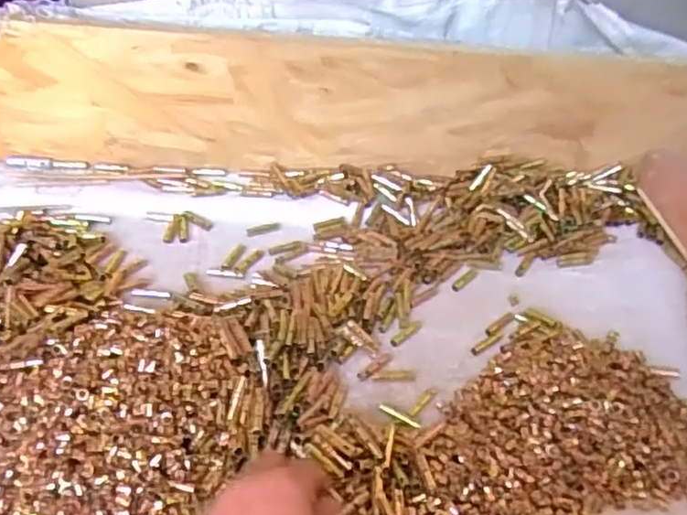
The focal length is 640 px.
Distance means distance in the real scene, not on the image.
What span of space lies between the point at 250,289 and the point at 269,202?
0.156 metres

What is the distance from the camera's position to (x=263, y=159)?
0.820 metres

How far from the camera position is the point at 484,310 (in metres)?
0.728

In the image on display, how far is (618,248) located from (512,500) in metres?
0.384

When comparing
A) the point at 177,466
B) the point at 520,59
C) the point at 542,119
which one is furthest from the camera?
the point at 542,119

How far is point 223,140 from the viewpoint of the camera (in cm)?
79.5

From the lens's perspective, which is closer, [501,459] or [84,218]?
[501,459]

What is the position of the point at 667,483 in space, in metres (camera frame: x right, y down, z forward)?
(0.271, 0.189, 0.544)

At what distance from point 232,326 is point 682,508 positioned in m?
0.412

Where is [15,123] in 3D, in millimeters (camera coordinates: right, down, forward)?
(-399, -164, 772)

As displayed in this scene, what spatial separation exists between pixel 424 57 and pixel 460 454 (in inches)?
16.87

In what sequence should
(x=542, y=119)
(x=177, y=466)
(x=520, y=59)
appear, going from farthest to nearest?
(x=542, y=119), (x=520, y=59), (x=177, y=466)

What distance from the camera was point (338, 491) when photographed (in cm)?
51.2

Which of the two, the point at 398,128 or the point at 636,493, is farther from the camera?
the point at 398,128

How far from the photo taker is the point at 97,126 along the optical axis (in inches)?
30.61

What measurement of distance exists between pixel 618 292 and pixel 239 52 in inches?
19.89

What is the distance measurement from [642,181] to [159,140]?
2.000 ft

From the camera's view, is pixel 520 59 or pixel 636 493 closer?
pixel 636 493

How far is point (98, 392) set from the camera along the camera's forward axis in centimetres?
53.8

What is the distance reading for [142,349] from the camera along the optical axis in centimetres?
56.0

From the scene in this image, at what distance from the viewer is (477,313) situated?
0.726m

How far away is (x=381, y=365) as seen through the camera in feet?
2.064

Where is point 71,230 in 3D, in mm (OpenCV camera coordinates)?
(-313, -31, 733)
